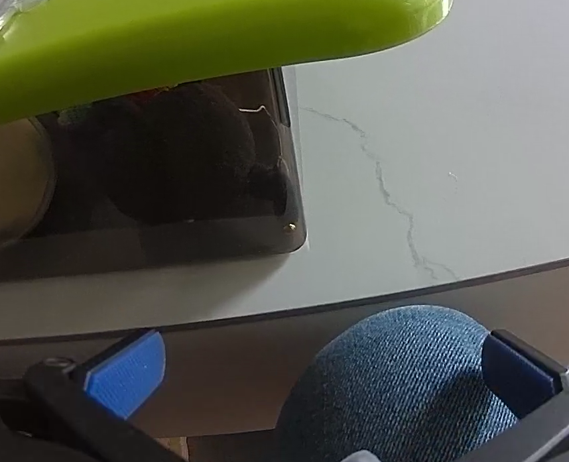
Query: How much farther from the viewer is the marble table located at x=552, y=116 than point x=96, y=347? Answer in mm.
Result: 41mm
Query: From where this photo was taken, how far away is point x=434, y=32? Answer in mm.
Result: 366mm
Query: is point x=266, y=105 closer than 100mm to the camera
Yes or no?
Result: no
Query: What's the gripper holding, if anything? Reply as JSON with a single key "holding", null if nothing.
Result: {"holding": null}
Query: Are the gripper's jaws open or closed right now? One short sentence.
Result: The jaws are open, with a wide gap between them.
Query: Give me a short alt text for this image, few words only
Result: Gripper near a white marble-look table
